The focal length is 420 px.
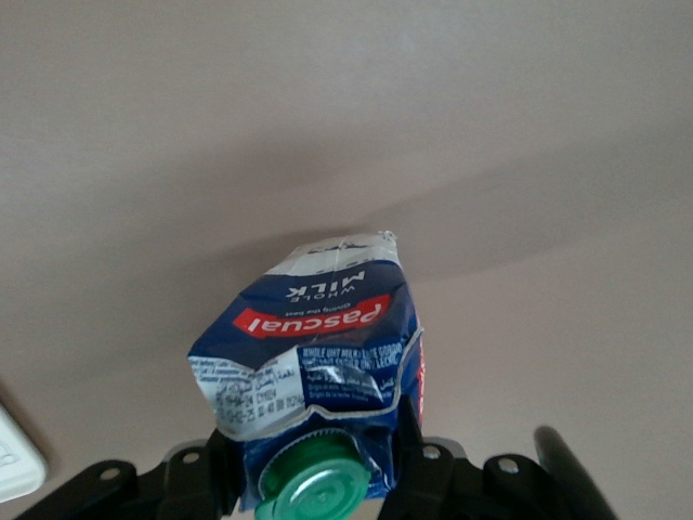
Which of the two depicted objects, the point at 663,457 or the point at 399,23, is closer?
the point at 399,23

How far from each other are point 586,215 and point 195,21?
363mm

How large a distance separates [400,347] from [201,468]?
0.204 feet

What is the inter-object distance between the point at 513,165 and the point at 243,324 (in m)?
0.293

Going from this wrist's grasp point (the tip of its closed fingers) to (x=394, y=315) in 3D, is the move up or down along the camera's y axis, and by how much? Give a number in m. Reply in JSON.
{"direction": "up", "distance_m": 0.042}

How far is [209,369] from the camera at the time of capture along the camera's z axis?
12.1 cm

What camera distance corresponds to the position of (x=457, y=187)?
363 mm

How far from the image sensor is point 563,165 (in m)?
0.359

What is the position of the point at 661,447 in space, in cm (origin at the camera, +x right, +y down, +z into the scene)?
(36.2, 21.7, 48.3)

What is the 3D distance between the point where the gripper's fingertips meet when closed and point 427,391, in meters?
0.300

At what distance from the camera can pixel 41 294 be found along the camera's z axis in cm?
38.1

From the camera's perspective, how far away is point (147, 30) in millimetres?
310

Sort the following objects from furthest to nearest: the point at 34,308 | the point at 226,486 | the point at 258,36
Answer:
the point at 34,308
the point at 258,36
the point at 226,486

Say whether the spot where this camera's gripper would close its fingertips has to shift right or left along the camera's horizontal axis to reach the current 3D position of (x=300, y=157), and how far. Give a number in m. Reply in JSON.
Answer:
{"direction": "left", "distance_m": 0.030}

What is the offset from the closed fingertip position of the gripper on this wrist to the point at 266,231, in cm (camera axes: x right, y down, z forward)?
(-6.2, -8.7, 20.6)

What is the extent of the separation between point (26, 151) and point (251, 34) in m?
0.207

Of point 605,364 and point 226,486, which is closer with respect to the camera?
point 226,486

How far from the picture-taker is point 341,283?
186mm

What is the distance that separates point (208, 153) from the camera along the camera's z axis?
344 millimetres

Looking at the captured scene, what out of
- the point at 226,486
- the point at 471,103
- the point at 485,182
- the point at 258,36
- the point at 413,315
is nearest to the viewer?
the point at 226,486

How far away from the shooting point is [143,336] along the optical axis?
40.1cm

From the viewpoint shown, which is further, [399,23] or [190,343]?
[190,343]

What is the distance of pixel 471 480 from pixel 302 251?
8.76 inches

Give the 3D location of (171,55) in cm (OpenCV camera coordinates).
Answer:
(-13.5, -15.7, 31.7)

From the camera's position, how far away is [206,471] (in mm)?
107

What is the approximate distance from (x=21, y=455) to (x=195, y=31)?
45.6 centimetres

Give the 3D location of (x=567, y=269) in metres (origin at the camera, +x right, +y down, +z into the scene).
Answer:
(0.207, 0.007, 0.395)
